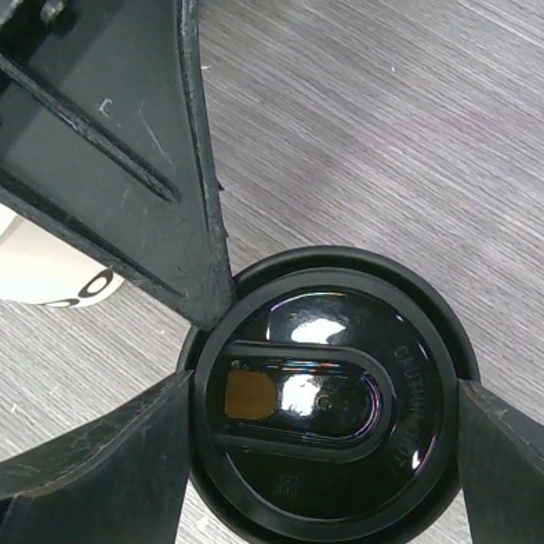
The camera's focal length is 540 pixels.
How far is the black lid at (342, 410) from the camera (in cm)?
14.2
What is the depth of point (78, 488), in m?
0.081
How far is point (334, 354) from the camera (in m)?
0.142
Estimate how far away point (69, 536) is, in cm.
7.8
